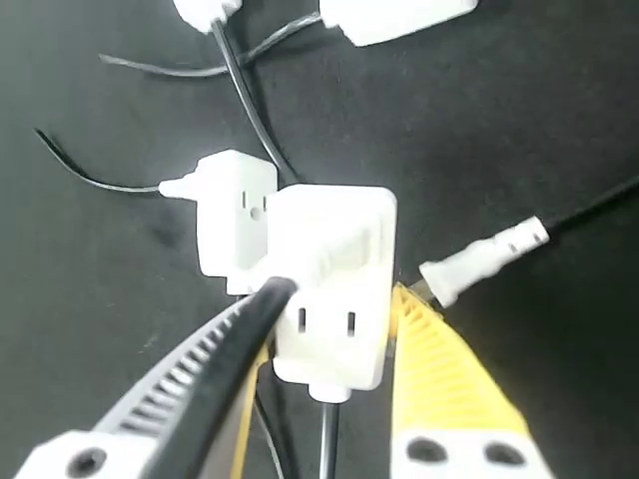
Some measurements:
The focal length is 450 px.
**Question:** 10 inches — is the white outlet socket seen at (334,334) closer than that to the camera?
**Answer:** yes

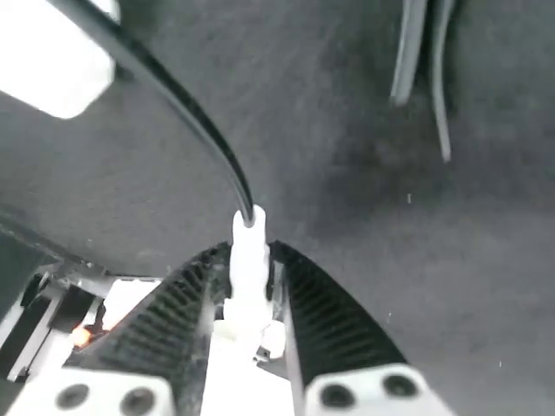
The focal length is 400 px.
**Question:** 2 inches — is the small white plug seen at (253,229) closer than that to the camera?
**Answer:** no

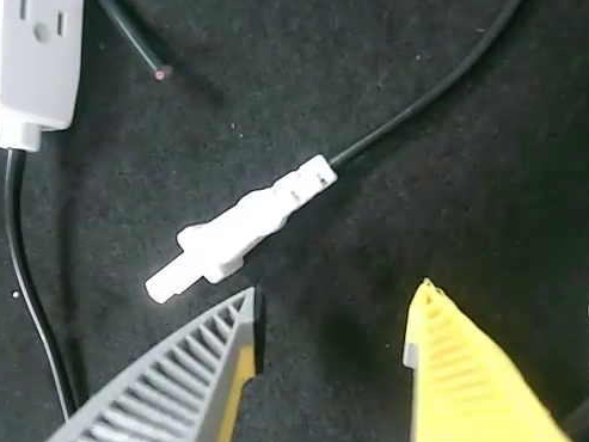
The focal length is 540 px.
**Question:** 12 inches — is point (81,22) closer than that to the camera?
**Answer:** yes

